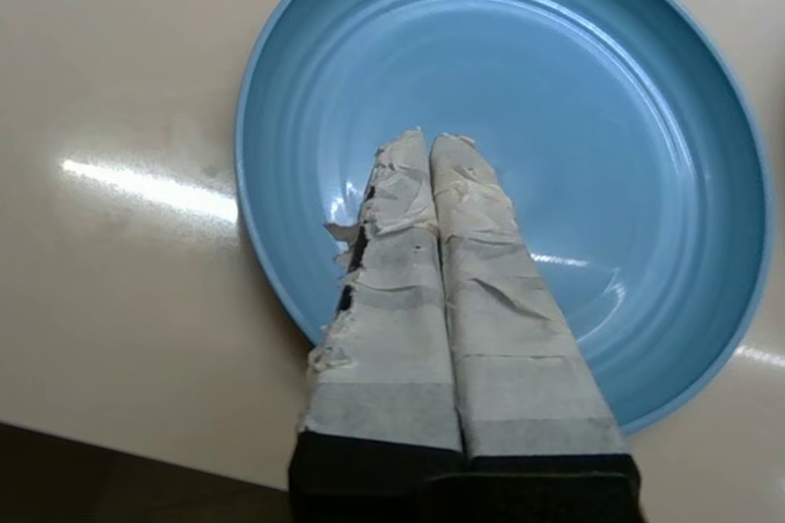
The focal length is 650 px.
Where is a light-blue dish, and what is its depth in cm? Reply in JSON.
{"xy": [473, 27], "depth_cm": 26.2}
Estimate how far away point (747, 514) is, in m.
0.23
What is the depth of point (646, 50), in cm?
26.8
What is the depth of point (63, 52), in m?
0.23
